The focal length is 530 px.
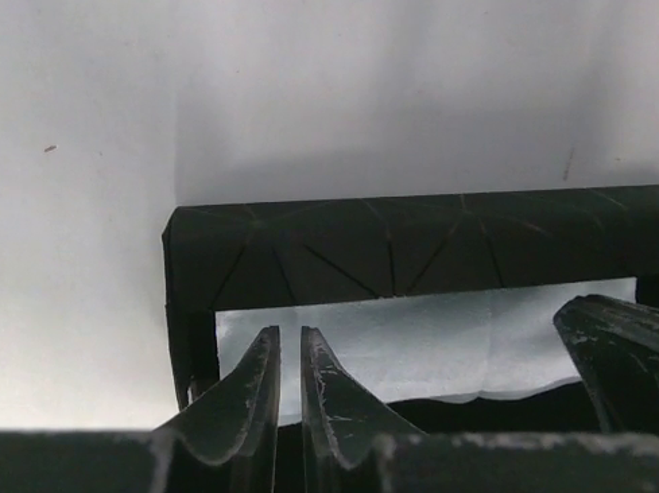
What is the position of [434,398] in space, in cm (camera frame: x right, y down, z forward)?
(3.5, 5.1, 17.6)

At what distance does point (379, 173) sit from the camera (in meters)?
0.156

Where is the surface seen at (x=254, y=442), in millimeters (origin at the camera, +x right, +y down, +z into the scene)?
(-10, 27, 72)

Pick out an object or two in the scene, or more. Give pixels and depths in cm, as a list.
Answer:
- cloth (438, 342): 16.7 cm

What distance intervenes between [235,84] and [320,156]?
0.030 meters

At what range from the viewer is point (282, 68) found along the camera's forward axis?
14.0 cm

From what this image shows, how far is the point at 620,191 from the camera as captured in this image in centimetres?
16.2

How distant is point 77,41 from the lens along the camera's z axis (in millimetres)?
127

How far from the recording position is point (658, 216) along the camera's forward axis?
14.9cm

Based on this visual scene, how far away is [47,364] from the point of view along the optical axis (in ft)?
0.503

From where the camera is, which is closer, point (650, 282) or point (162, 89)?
point (162, 89)

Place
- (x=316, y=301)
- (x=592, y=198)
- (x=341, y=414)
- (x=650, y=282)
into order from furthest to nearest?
(x=650, y=282)
(x=592, y=198)
(x=316, y=301)
(x=341, y=414)

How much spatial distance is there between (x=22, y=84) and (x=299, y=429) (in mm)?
128

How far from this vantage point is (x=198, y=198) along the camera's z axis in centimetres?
14.7

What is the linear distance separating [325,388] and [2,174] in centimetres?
10.3

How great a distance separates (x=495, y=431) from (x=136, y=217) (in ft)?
0.452

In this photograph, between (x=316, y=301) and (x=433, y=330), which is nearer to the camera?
(x=316, y=301)

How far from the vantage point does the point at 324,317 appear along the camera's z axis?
158 millimetres
